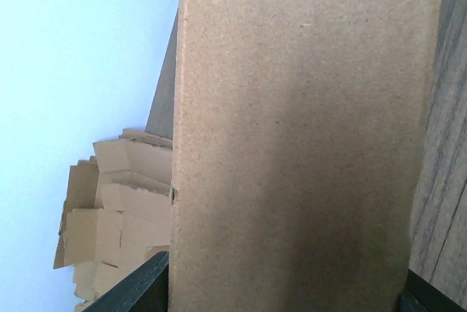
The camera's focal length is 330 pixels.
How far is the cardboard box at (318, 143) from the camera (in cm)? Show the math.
True size ~ 4.8 cm
Opposite edges: (174, 138), (422, 147)
Size in the image = sqrt((422 - 174)**2 + (147 - 138)**2) = 248 px
Depth = focal length * true size / size in the image = 330 * 4.8 / 248 = 6.4 cm
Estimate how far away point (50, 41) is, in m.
0.511
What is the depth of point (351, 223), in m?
0.065
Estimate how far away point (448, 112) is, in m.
0.237
